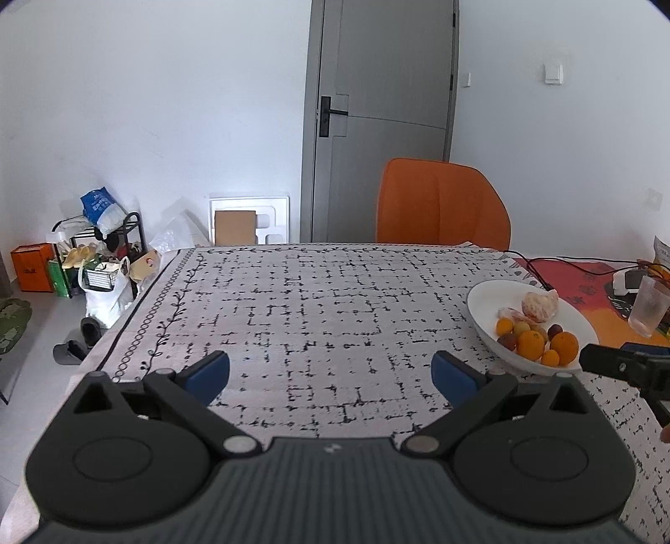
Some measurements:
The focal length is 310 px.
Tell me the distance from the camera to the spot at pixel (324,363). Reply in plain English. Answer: Maybe 32 cm.
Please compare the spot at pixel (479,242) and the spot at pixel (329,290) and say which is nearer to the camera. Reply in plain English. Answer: It's the spot at pixel (329,290).
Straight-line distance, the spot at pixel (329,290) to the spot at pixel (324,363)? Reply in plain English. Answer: It comes to 14 cm.
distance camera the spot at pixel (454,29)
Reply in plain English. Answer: About 130 cm from the camera.
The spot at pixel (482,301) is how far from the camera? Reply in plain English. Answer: Estimated at 40 cm.
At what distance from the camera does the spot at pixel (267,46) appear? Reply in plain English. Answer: Somewhere near 129 cm.
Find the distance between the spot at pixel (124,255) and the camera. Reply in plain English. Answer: Approximately 150 cm.
